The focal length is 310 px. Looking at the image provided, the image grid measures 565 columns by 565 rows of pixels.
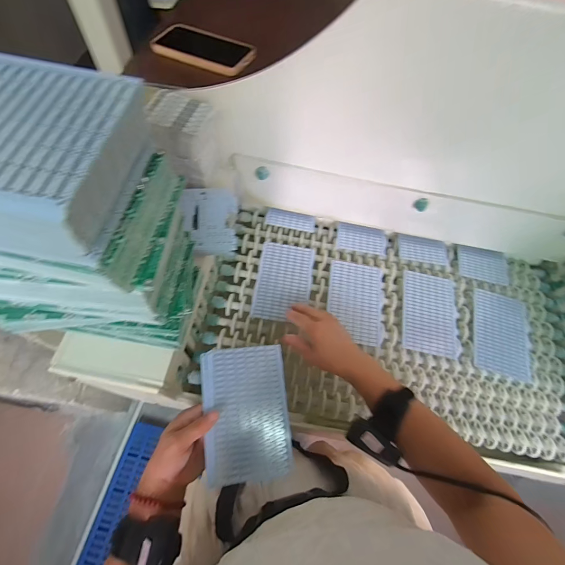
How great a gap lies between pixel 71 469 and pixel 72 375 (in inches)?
44.79

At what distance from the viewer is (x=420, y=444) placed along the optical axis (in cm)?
40.0

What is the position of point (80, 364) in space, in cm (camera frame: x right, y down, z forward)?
(-27.8, 11.3, 42.9)

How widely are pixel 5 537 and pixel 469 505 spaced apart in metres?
1.818

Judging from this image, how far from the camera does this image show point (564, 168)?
0.607 metres

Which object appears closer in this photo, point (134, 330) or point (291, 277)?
point (134, 330)

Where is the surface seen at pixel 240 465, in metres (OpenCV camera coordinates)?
(-0.052, 0.228, 0.388)

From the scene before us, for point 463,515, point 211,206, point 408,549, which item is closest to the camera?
point 408,549

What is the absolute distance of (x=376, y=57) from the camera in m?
0.454

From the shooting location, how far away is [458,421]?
20.62 inches

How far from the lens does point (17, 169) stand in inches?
5.72

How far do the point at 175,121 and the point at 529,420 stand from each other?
74.7 cm

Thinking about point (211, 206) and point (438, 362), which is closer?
point (211, 206)

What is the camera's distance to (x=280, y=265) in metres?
0.612

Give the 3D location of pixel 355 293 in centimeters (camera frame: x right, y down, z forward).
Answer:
(14.1, 2.2, 59.8)

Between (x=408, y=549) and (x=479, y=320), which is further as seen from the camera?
(x=479, y=320)

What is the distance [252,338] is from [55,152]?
441 millimetres

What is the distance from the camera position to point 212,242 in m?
0.480

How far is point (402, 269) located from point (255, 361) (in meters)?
0.374

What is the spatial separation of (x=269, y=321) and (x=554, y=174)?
650mm

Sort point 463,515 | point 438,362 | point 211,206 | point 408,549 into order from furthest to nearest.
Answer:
point 438,362, point 211,206, point 463,515, point 408,549

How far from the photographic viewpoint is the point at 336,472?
434mm

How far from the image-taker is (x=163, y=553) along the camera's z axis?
32.6cm
